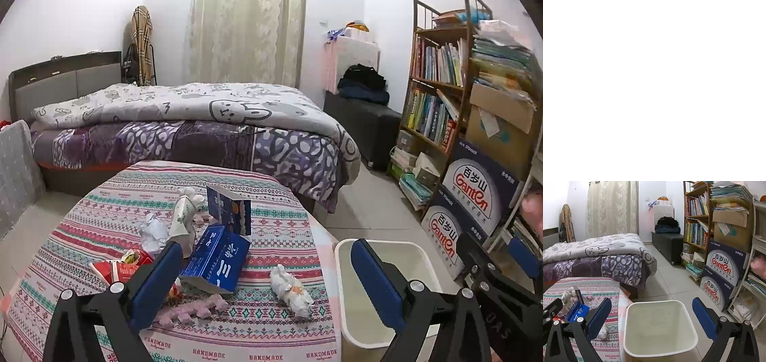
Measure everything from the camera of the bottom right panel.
the bookshelf seen at (700, 218) minus the white bin seen at (660, 327) depth ... 365 mm
camera-to-surface at (677, 258) distance ... 1340 mm
the surface at (734, 258) observed depth ... 491 mm
the surface at (694, 211) vs the surface at (652, 234) farther ... the surface at (652, 234)
true distance the bookshelf seen at (700, 218) to the white bin seen at (660, 327) ... 1007 mm
greater camera distance (the surface at (710, 206), the surface at (635, 230)) ... the surface at (635, 230)
the surface at (661, 339) camera range ... 431 mm
